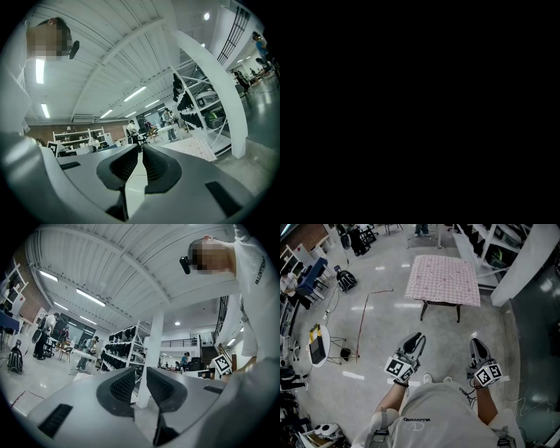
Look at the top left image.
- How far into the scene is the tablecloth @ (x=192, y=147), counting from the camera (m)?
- Around 0.632 meters
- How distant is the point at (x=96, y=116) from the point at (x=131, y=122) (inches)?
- Around 108.7 inches
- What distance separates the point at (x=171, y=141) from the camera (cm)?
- Around 278.5 centimeters
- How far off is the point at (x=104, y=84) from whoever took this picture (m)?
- Around 2.156 meters
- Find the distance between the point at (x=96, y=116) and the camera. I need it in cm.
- Around 419.2 centimeters
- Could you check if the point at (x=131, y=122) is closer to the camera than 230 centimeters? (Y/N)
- N
